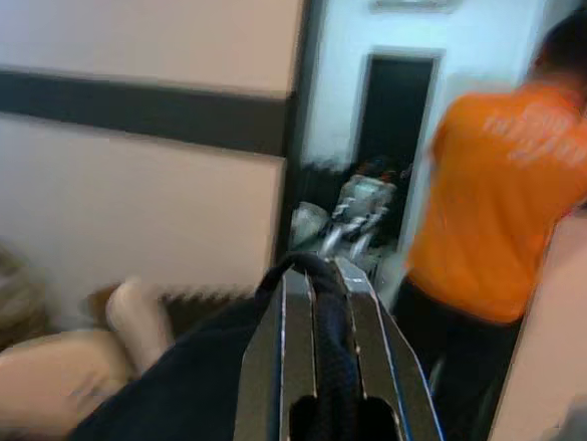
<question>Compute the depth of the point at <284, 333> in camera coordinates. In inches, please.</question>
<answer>2.9</answer>
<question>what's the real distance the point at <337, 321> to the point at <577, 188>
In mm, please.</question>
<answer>1006</answer>
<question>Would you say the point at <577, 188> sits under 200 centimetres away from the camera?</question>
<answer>yes</answer>
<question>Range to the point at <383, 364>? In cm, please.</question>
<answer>6.9</answer>
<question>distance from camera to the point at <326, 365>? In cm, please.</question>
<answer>7.0</answer>
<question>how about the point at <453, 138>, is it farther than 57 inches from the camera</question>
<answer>no</answer>
